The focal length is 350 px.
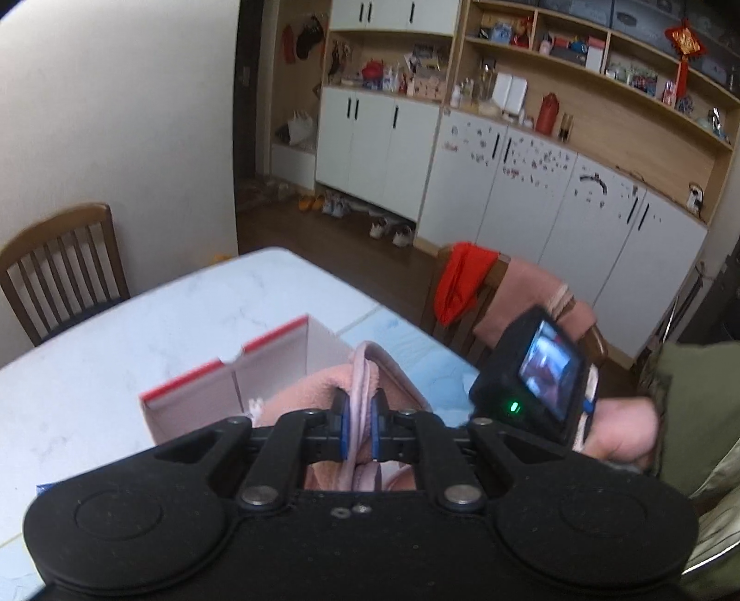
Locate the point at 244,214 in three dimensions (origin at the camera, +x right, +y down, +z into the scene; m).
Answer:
(-0.880, -0.746, 2.371)

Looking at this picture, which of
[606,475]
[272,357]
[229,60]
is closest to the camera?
[606,475]

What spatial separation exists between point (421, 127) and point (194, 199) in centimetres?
134.3

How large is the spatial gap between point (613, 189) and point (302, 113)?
2.334 meters

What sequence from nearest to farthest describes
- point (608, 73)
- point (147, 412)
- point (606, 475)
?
point (606, 475) < point (147, 412) < point (608, 73)

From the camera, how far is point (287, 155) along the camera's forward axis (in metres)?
2.618

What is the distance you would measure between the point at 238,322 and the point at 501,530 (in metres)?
0.486

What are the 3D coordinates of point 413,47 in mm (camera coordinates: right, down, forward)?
(331, -1808, 1797)

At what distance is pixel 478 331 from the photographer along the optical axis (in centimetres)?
74.9

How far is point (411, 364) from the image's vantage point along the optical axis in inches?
18.39

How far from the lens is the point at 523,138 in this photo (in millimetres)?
1436

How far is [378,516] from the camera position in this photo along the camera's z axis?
55 mm

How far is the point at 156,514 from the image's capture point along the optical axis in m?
0.047

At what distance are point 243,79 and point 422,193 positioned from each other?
1.849 m

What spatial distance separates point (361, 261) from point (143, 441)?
1791 mm

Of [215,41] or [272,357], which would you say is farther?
[215,41]

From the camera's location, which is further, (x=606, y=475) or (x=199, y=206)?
(x=199, y=206)

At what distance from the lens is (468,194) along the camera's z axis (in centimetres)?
179.2

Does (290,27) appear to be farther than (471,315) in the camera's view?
Yes

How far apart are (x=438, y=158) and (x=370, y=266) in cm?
75.2

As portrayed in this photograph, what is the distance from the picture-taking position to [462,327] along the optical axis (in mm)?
811

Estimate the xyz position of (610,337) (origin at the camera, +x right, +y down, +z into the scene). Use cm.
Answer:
(135.2, 12.3, 154.7)

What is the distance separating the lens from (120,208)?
88.5 centimetres
